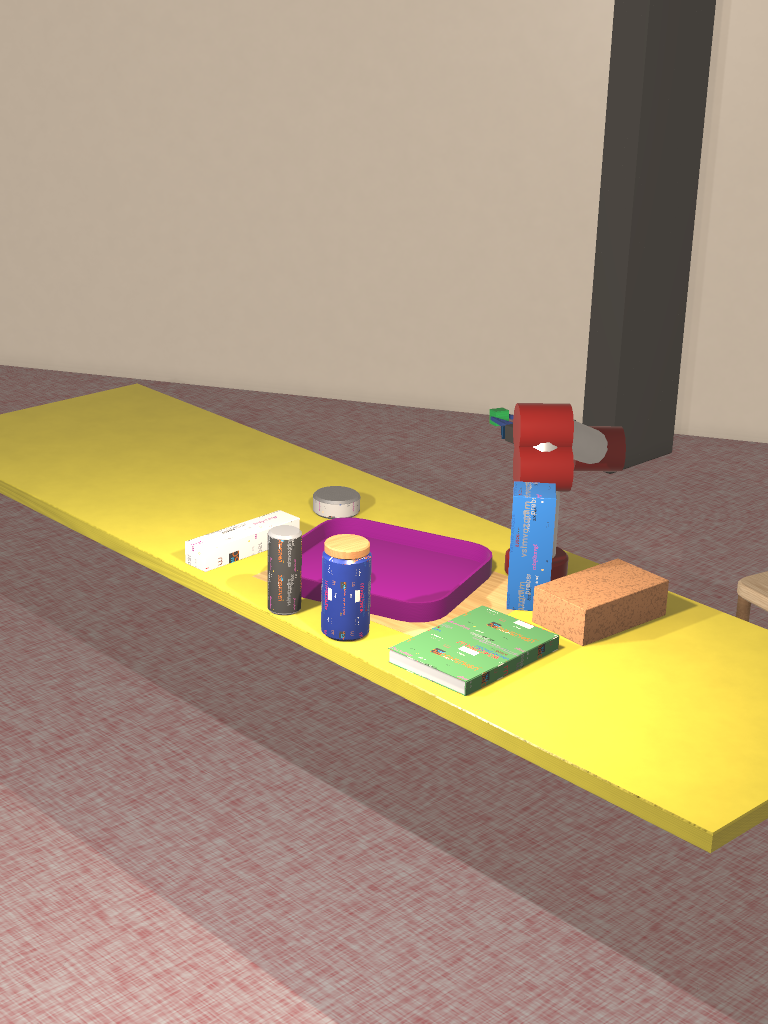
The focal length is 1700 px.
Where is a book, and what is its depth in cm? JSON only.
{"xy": [473, 650], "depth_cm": 250.1}
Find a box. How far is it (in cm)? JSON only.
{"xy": [530, 542], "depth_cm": 264.9}
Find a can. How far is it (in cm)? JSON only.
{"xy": [336, 502], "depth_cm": 301.7}
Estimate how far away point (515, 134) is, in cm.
561.7
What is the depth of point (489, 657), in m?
2.481
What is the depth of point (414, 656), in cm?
247.6
